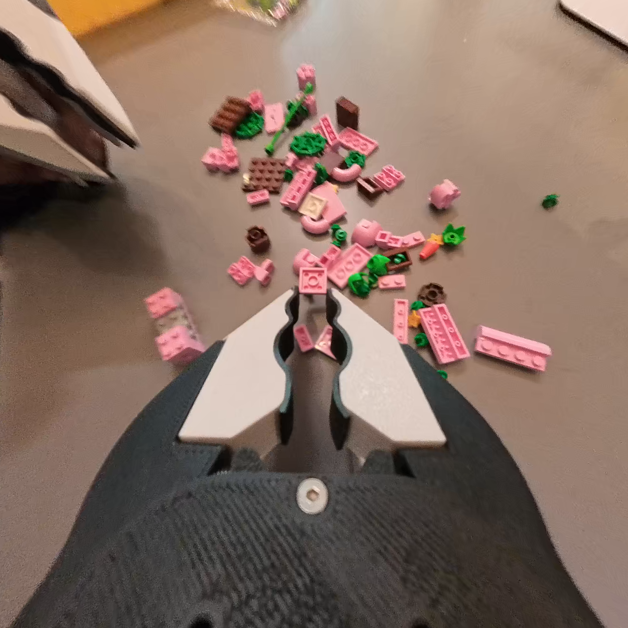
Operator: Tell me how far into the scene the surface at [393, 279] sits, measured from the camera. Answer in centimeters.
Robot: 16.6 centimeters
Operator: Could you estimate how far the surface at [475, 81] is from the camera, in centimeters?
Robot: 21.7 centimeters
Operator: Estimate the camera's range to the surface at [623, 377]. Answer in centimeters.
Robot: 13.4 centimeters
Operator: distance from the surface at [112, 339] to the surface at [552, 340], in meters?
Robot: 0.275 meters
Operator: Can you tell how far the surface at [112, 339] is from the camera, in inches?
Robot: 7.3 inches
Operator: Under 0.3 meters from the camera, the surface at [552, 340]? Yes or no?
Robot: yes
